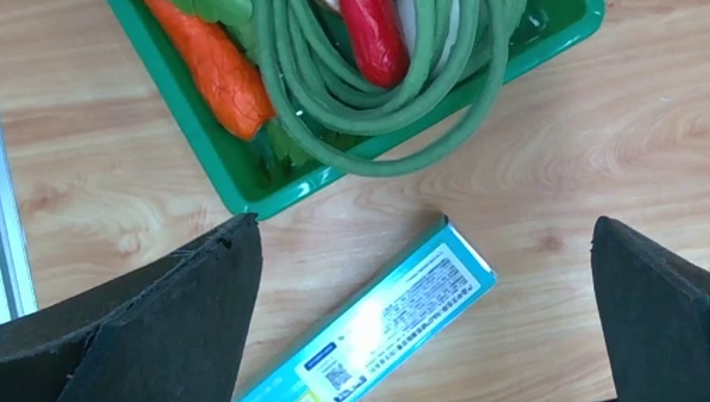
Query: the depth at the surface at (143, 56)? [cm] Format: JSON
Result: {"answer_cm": 34.8}
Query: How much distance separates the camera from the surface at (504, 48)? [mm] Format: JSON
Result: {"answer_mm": 309}
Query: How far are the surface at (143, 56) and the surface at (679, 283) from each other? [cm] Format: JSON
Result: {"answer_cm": 31.9}
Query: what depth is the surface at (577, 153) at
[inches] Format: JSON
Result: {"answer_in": 15.6}
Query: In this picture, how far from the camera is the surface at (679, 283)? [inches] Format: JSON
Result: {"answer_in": 3.8}
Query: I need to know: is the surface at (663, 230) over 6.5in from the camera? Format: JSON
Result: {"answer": true}
